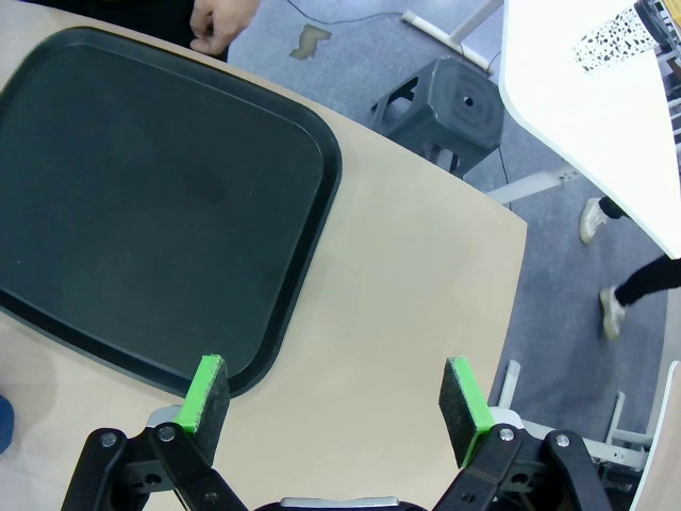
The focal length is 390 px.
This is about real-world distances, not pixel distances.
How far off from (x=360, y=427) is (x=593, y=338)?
1763 millimetres

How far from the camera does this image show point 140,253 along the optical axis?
0.28 meters

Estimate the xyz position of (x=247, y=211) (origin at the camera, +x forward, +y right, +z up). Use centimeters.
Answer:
(31.6, -7.9, 4.3)

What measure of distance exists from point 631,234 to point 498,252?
6.823ft

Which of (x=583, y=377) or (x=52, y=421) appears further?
(x=583, y=377)

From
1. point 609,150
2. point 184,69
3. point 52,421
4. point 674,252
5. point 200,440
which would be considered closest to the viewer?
point 200,440

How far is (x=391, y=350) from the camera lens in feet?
1.15

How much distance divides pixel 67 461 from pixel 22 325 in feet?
0.41

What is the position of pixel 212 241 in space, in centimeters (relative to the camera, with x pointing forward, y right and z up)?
(30.4, -10.6, 1.8)

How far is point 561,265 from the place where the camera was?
155.4cm

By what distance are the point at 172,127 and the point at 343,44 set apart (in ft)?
3.96

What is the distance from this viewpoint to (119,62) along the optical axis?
288 millimetres

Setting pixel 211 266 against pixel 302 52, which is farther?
pixel 302 52

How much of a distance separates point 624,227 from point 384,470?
2.18 meters

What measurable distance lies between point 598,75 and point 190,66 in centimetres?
68.6

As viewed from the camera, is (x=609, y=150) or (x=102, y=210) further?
(x=609, y=150)

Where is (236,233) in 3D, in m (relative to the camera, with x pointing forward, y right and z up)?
(0.312, -0.087, 0.024)

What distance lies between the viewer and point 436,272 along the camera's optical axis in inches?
14.79

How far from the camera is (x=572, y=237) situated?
1.61 m

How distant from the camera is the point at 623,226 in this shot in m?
1.78

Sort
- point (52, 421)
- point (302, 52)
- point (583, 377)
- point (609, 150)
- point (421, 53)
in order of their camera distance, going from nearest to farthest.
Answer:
point (52, 421) < point (609, 150) < point (302, 52) < point (421, 53) < point (583, 377)

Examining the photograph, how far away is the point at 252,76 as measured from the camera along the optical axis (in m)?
0.33

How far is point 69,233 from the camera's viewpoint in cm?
26.5
